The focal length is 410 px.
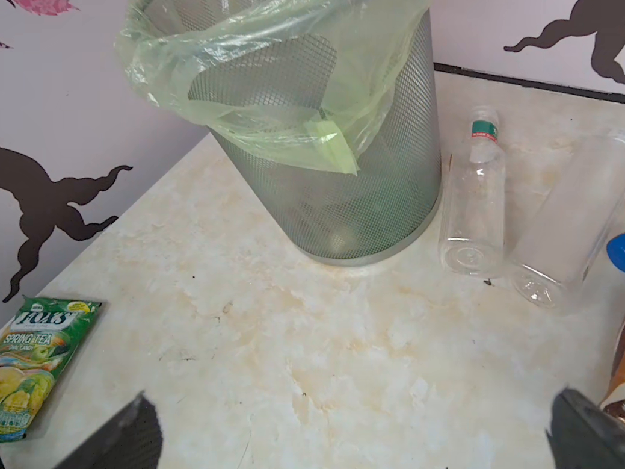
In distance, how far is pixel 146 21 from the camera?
0.343 metres

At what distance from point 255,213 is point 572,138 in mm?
420

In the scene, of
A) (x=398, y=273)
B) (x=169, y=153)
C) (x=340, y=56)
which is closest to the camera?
(x=340, y=56)

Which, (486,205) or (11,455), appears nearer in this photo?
(486,205)

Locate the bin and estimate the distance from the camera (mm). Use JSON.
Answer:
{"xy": [356, 189], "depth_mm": 366}

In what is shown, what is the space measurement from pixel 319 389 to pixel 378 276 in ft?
0.404

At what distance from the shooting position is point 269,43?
0.739 ft

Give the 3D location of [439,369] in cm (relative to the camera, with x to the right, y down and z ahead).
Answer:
(11.7, 11.3, 37.4)

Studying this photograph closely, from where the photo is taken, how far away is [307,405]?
15.85 inches

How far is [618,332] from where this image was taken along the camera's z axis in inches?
13.26

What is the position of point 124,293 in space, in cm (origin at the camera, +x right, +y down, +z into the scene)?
(-24.2, 6.8, 57.2)

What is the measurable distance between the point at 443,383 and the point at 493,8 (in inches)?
18.85

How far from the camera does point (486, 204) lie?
1.265 ft

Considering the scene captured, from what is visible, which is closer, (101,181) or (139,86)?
(139,86)

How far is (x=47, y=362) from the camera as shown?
517 mm

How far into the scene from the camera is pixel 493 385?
35.2 centimetres

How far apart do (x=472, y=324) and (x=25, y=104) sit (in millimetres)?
639

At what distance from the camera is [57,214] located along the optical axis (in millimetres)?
677
